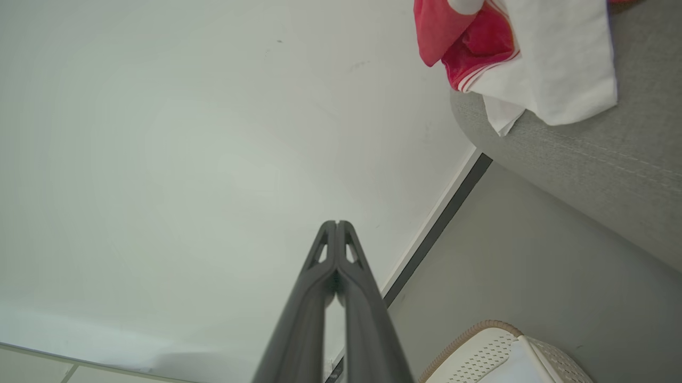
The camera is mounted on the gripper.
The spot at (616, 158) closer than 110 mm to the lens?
No
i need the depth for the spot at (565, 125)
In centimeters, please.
19.8 cm or so.
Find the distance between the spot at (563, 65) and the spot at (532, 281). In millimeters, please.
About 482 mm, straight-line.
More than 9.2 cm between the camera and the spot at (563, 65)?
Yes
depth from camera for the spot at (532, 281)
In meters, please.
Its depth is about 0.509 m.
